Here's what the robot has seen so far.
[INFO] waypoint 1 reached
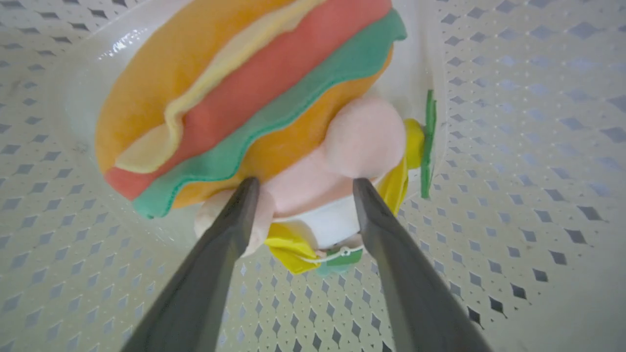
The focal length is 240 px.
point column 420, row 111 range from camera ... 0.173 metres
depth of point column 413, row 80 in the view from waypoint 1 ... 0.168 metres
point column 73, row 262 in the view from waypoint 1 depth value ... 0.143 metres
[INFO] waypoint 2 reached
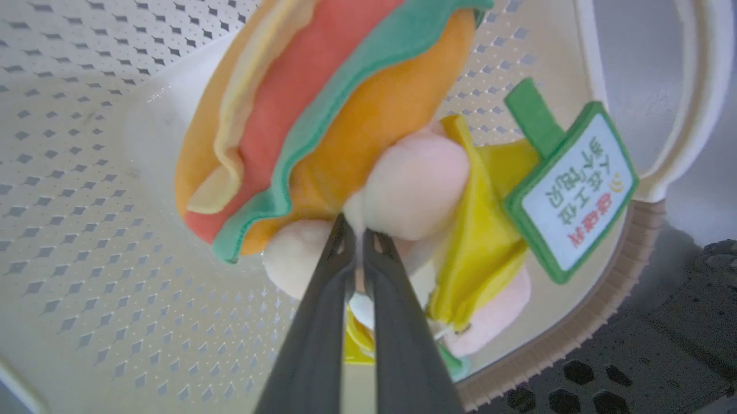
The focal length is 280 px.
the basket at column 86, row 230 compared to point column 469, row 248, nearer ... Point column 469, row 248
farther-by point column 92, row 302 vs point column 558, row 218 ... 0.077 metres
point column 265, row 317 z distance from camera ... 0.224 metres
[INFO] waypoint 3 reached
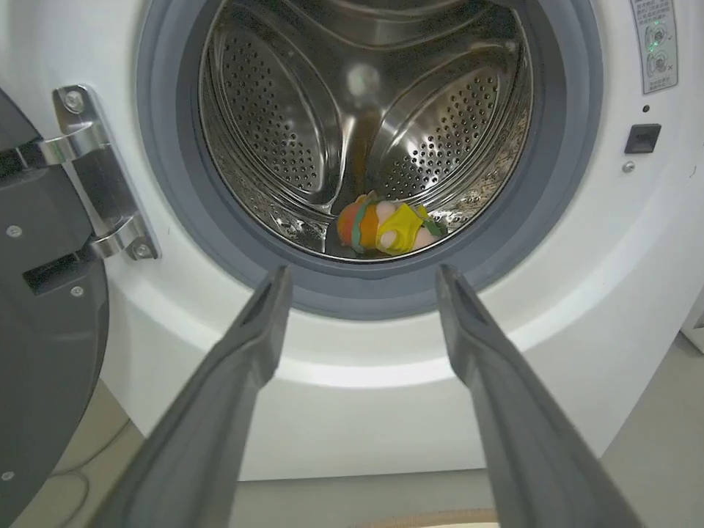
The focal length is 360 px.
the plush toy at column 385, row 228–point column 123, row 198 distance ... 0.344 metres
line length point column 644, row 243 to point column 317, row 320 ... 0.307 metres
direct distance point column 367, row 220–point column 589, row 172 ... 0.329 metres
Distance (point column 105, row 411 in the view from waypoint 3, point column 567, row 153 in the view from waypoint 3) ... 0.829 metres
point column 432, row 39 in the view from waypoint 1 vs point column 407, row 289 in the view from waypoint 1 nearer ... Point column 407, row 289 in the view from waypoint 1
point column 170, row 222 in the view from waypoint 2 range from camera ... 0.236 metres
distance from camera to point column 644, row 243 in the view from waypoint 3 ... 0.288 metres
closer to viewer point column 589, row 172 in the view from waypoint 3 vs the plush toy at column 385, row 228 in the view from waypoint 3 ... Point column 589, row 172 in the view from waypoint 3
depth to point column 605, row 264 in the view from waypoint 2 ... 0.126 metres
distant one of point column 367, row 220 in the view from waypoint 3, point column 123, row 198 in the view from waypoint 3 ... Point column 367, row 220 in the view from waypoint 3
